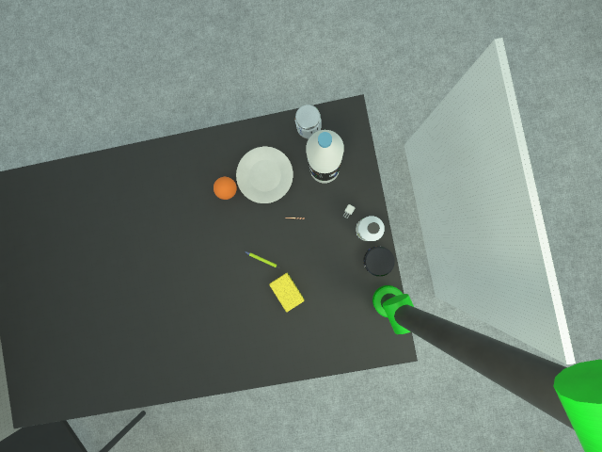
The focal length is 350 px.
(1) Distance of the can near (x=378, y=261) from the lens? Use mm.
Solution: The depth is 995 mm.
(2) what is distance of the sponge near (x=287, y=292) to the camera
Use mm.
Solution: Approximately 1018 mm.
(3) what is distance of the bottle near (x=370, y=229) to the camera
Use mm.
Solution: Close to 897 mm.
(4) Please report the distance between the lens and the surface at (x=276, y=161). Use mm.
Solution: Around 1053 mm.
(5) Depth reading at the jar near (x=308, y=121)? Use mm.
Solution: It's 959 mm away.
